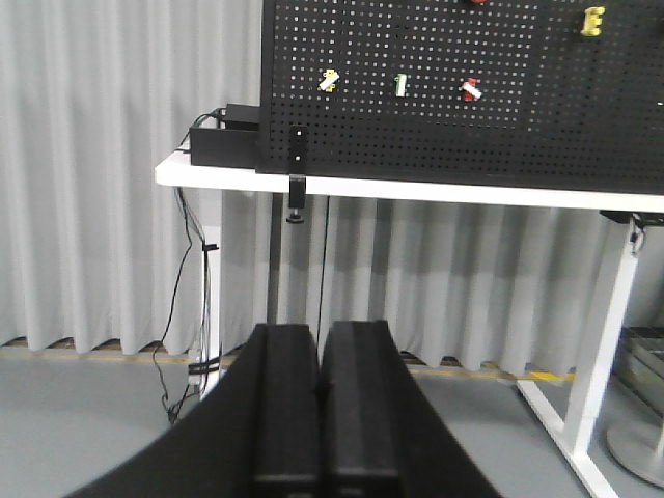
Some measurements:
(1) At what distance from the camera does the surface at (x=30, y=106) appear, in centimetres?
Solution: 157.8 cm
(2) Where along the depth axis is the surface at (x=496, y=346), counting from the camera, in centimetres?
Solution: 189.5 cm
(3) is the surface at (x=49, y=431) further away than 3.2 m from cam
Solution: No
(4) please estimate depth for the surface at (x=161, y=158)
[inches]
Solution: 64.3 in
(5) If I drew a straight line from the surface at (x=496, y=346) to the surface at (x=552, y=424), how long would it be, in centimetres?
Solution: 33.9 cm
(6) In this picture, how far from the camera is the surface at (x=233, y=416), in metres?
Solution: 0.083 m
